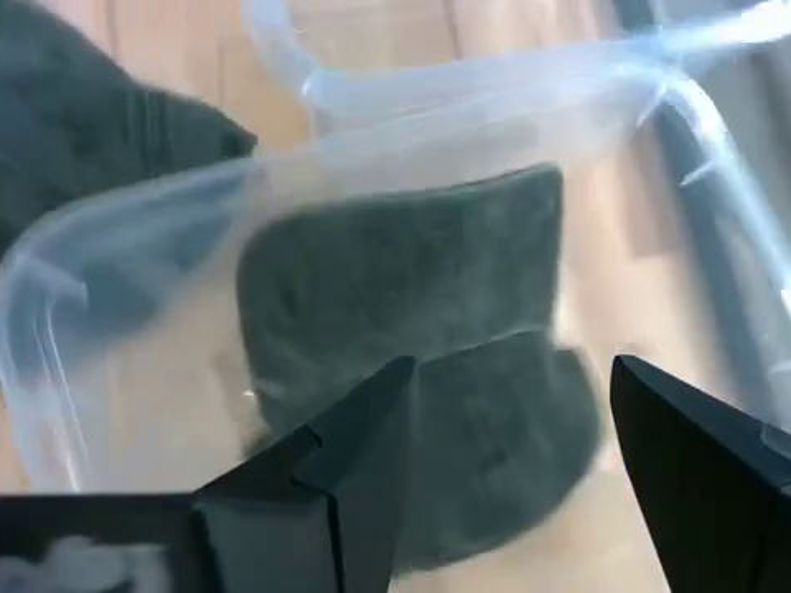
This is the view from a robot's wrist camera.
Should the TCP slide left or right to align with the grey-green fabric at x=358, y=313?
left
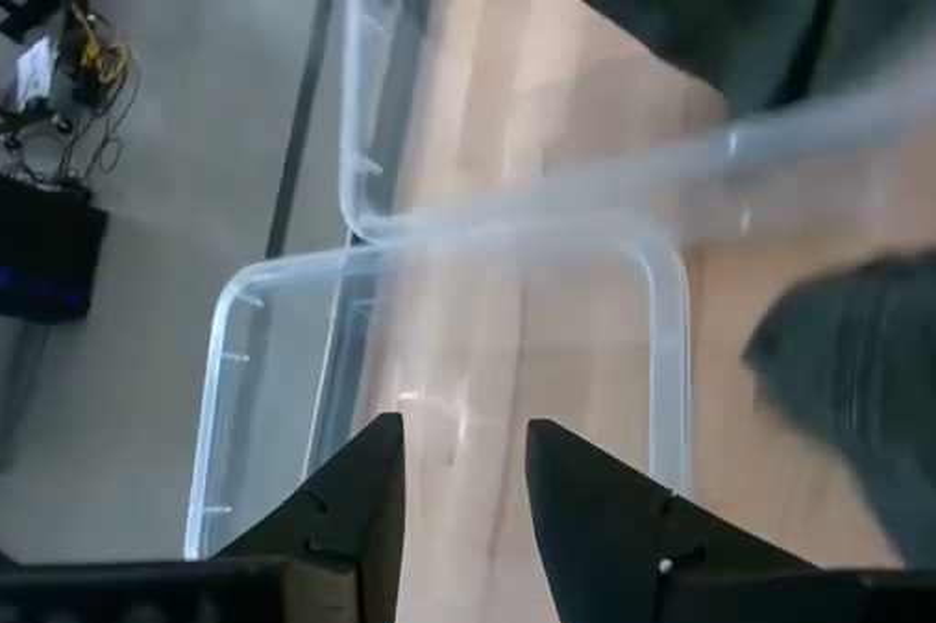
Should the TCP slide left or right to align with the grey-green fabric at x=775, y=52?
right
